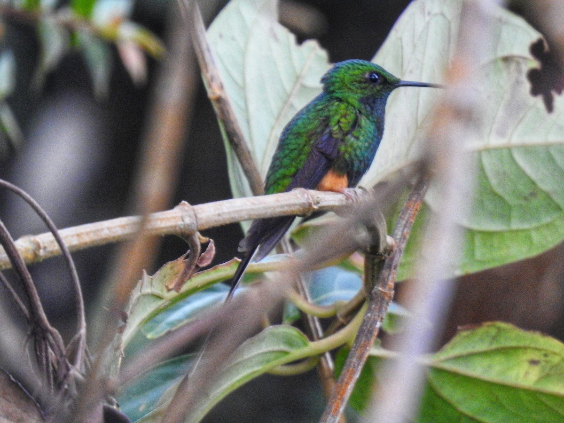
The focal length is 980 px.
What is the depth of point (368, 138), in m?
0.29
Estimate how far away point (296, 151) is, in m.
0.29
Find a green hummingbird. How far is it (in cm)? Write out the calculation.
Location: (325, 145)
Edges: (227, 298), (381, 67)
Size in the image = √((381 − 227)² + (298 − 67)²) = 278 px
Real size ≈ 8.2 cm
Distance from the camera = focal length × real size / size in the image = 980 × 8.2 / 278 = 28.9 cm
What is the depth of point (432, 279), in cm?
13.0
